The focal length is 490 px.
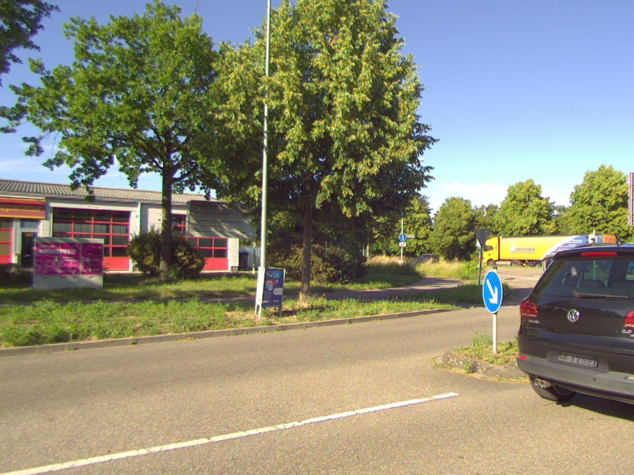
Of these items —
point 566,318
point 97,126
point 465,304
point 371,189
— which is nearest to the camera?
point 566,318

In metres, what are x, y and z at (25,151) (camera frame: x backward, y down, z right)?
(-17.26, -2.75, -9.64)

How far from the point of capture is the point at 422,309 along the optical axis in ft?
47.4

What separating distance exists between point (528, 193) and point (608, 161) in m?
11.1

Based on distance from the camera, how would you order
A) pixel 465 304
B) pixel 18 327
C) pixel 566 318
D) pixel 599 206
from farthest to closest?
1. pixel 599 206
2. pixel 465 304
3. pixel 18 327
4. pixel 566 318

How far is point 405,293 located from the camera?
19.0 m

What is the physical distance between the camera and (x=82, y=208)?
3462 cm

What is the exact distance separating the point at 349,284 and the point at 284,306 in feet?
30.0

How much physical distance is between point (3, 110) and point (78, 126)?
273 cm

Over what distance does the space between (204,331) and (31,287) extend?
906cm

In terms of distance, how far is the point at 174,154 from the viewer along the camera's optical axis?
23.4m

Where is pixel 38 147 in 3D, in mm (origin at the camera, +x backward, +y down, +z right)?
(-18029, -3004, -9626)

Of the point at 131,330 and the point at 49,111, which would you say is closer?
the point at 131,330

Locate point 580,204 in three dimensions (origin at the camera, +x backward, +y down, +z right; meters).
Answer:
(-60.02, -4.00, 33.35)

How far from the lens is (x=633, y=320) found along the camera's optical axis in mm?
3826

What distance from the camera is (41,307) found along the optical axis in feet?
36.2

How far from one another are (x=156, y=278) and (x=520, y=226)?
56911 millimetres

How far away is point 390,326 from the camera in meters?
10.8

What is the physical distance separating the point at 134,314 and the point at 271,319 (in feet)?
9.56

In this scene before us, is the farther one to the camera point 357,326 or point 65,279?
point 65,279

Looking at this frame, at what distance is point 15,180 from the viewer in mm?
31315

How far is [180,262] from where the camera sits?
2052cm
